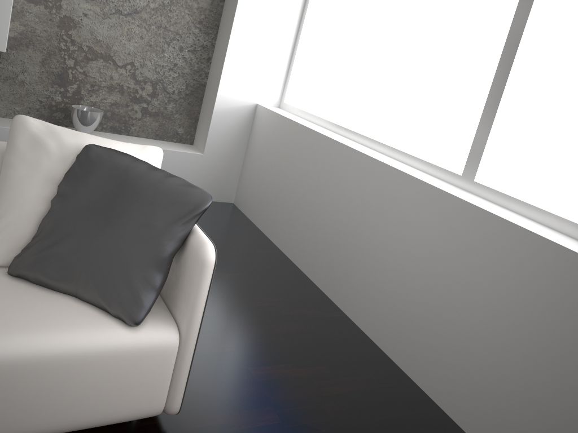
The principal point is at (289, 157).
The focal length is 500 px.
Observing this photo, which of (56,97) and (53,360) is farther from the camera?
(56,97)

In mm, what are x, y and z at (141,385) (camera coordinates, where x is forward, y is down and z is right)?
(1509, 696, -448)

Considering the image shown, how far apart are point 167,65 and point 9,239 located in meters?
2.47

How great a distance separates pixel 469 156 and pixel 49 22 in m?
2.91

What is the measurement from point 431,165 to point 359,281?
733mm

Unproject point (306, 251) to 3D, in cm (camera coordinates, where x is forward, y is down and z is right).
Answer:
(317, 60, 11)

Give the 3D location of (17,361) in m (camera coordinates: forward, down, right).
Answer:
(1.30, 0.53, -0.71)

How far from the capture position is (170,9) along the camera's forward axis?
3.81 m

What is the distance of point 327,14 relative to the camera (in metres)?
4.13

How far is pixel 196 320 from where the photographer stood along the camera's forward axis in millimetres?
1541

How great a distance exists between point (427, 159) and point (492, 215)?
742mm

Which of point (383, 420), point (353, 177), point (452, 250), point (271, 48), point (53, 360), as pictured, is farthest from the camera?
point (271, 48)

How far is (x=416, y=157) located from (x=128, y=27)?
2.34m

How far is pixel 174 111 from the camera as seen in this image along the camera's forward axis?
13.3 ft

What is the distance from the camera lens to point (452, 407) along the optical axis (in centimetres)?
208

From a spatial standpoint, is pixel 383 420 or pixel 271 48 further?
pixel 271 48

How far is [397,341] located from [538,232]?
896 mm

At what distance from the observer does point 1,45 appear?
3.13 metres

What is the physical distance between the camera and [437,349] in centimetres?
219

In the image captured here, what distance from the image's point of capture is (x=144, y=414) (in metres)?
1.55

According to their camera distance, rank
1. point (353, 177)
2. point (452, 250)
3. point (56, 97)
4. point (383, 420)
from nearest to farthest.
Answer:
point (383, 420), point (452, 250), point (353, 177), point (56, 97)

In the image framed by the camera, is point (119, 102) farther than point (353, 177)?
Yes

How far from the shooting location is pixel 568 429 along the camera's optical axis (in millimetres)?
1677
